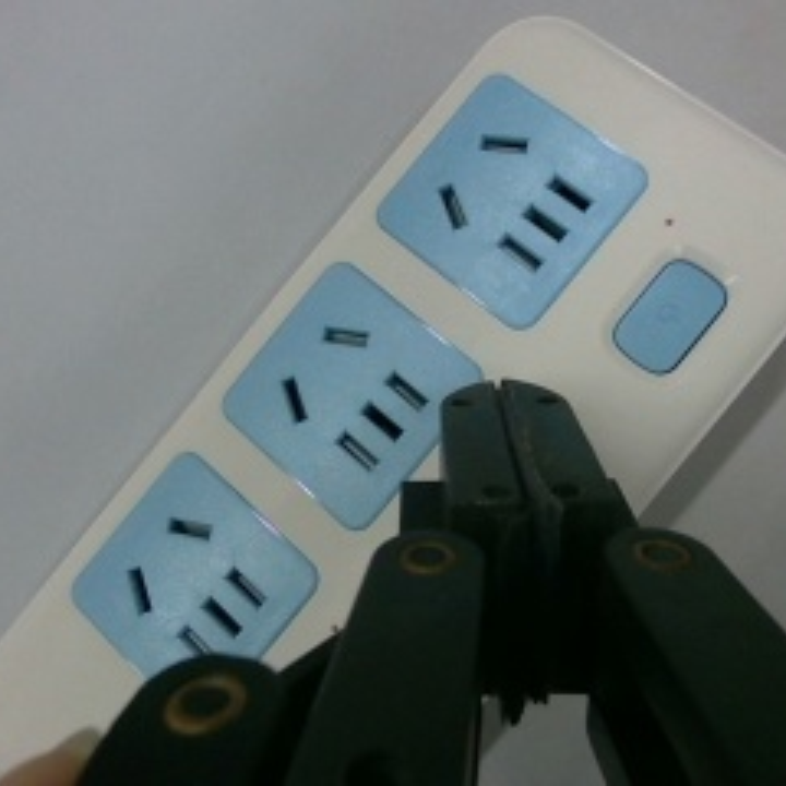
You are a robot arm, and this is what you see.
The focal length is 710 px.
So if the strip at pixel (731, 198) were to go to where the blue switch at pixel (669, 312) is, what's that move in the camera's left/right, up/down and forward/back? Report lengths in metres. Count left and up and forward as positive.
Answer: (0.010, -0.019, -0.001)
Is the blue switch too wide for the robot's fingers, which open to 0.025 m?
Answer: Nope.
